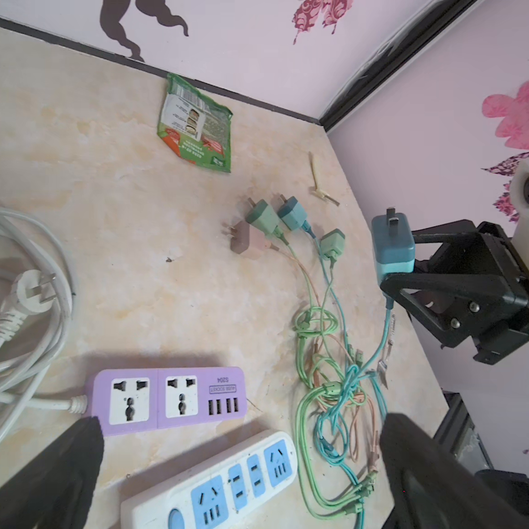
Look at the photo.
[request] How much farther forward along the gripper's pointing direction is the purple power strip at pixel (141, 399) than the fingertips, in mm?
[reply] ~129 mm
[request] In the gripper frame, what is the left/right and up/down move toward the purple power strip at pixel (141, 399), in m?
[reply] 0.084 m left and 0.137 m down
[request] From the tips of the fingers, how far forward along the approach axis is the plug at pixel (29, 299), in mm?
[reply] ~147 mm
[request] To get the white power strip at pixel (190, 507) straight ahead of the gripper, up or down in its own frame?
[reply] Down
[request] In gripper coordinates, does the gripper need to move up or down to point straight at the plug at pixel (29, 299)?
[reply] Down
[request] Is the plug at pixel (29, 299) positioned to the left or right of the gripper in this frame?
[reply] Left
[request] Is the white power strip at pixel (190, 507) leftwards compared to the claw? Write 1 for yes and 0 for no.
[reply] 1
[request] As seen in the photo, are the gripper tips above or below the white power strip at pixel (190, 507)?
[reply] Above
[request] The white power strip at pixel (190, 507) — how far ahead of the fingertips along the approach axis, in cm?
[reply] ~8.6 cm
